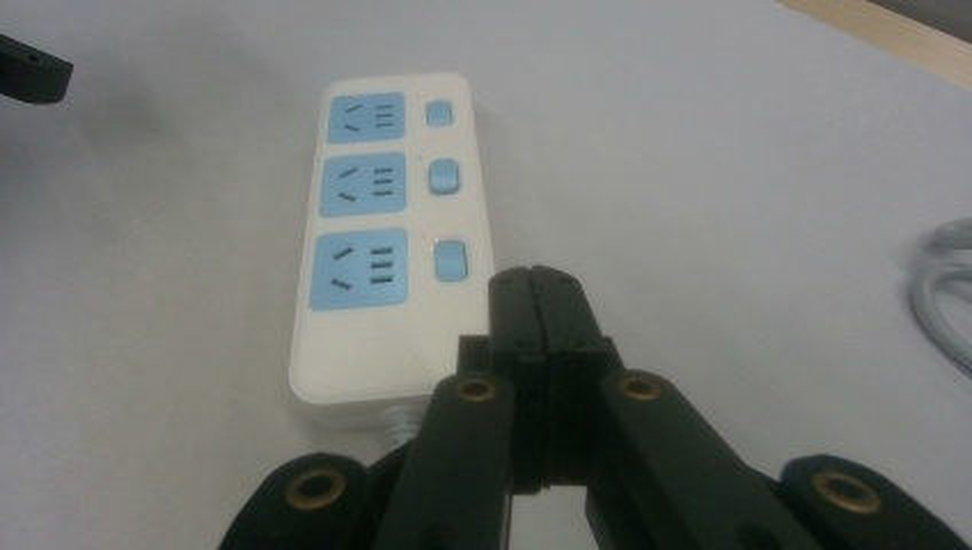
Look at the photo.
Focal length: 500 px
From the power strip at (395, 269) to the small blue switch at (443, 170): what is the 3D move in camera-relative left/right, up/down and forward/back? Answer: right: 0.6 inches / up: 1.6 inches / forward: 1.0 inches
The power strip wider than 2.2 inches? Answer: yes
